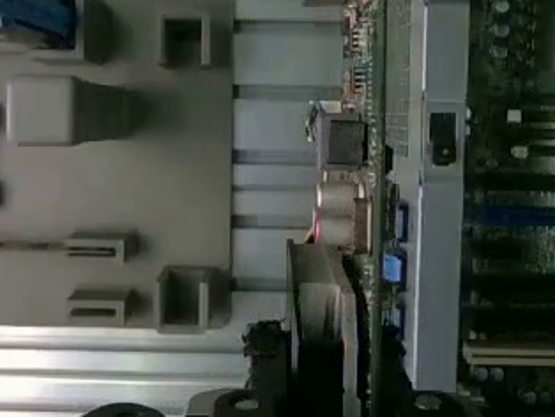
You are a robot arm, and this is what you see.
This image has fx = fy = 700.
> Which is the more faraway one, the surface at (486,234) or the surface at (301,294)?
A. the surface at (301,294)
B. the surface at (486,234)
B
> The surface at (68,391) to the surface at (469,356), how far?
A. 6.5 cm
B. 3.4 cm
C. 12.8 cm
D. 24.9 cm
D
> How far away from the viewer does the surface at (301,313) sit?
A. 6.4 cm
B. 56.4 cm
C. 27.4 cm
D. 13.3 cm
D
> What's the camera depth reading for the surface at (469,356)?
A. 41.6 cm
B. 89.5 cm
A
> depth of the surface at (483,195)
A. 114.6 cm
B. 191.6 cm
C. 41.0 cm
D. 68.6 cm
C
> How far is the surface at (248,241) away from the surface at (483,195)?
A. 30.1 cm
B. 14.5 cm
B
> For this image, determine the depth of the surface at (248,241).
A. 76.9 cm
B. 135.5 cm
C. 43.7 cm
C
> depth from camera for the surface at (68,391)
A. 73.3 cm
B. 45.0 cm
B
